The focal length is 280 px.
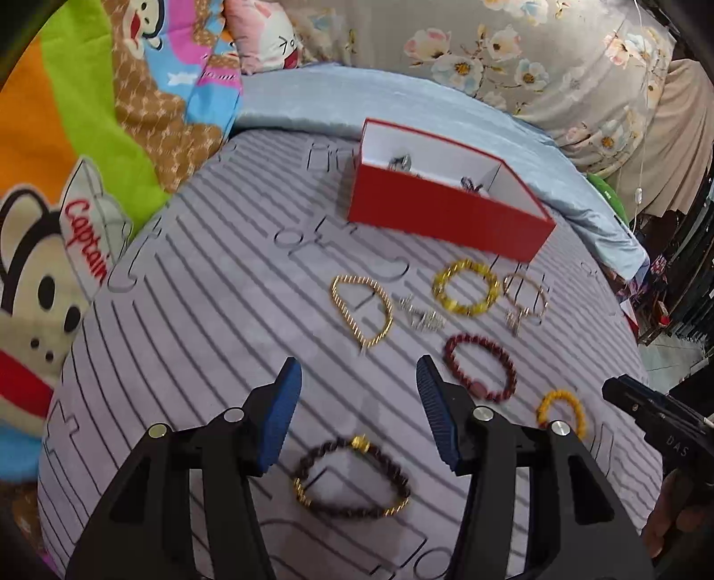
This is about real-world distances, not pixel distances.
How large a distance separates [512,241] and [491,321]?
4.15 inches

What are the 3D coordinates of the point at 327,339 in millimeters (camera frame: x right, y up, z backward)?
(-20, -34, -184)

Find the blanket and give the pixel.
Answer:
[85, 243]

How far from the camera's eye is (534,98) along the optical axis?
32.09 inches

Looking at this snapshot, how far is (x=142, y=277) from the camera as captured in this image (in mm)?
177

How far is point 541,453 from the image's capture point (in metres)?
0.06

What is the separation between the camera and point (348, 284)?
21.7 centimetres

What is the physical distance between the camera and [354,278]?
220 millimetres

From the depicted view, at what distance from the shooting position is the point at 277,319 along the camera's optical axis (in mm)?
185

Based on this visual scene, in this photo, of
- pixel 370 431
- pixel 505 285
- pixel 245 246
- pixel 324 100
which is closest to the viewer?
pixel 370 431

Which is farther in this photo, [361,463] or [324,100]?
[324,100]

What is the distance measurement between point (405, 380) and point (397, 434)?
1.51 inches

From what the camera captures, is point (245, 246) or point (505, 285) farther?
point (505, 285)

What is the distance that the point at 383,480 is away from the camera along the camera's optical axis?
0.13 m

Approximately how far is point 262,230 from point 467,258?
0.20m

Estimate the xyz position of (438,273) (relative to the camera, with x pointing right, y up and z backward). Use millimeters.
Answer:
(76, 15, -246)

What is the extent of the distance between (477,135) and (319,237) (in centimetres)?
55.1

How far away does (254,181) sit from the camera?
287 mm
